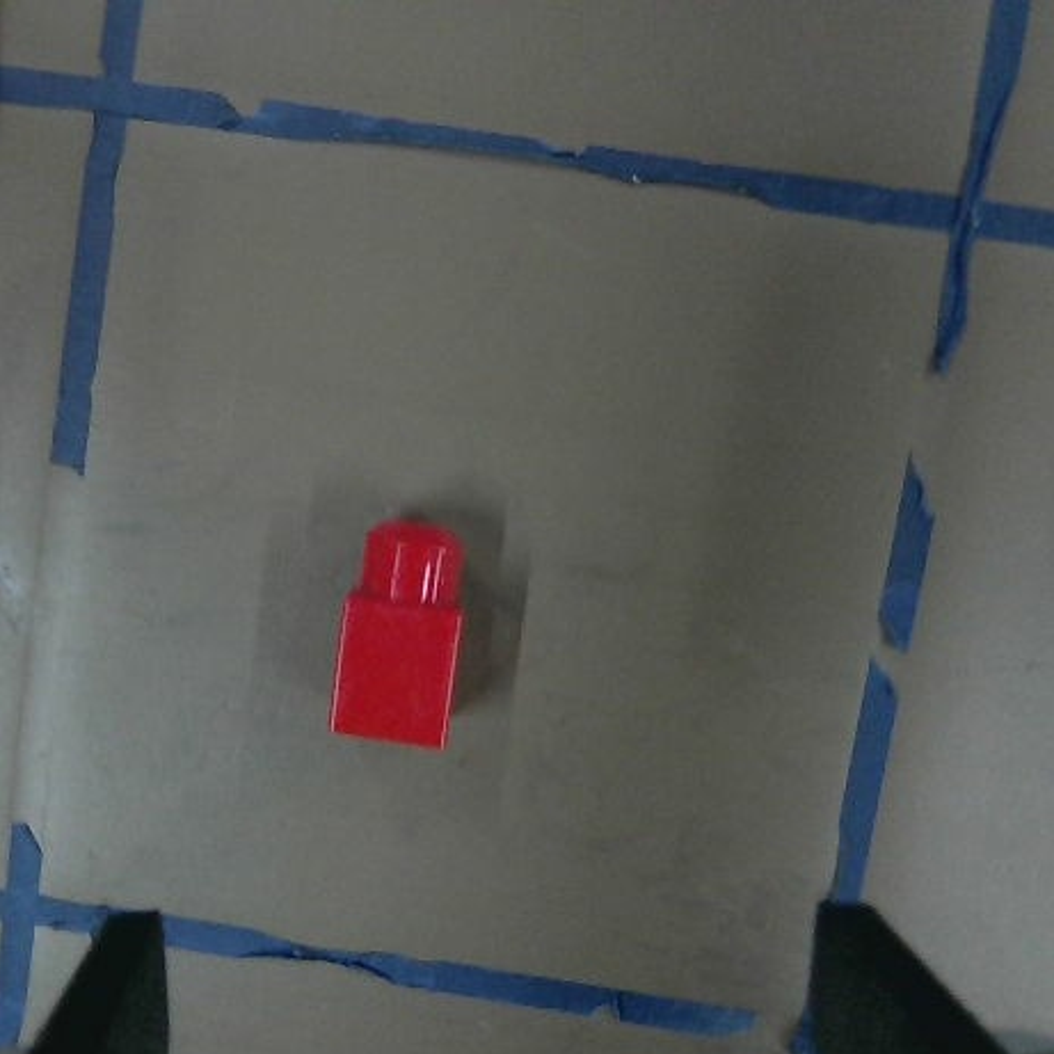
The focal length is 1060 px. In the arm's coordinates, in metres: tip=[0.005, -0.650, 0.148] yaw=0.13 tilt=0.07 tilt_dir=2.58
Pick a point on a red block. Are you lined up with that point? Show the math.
Red block: pixel (403, 616)
Where the gripper would land: (475, 725)
Gap right in the picture ≈ -0.018 m
Gap up in the picture ≈ 0.037 m
Picture right, in the arm's axes = (cos(yaw), sin(yaw)) = (cos(0.13), sin(0.13)) = (0.992, 0.130)
Picture up, in the arm's axes = (-sin(yaw), cos(yaw)) = (-0.130, 0.992)
Move = gap right × picture right + gap up × picture up = -0.018 × (0.992, 0.130) + 0.037 × (-0.130, 0.992) = (-0.023, 0.034) m
New position = tip + move = (0.005, -0.650) + (-0.023, 0.034) = (-0.018, -0.616) m
Distance to move = √((-0.023)² + 0.034²) = 0.041 m
Lined up (within 0.02 m)? 0.041 ≥ 0.02, so no
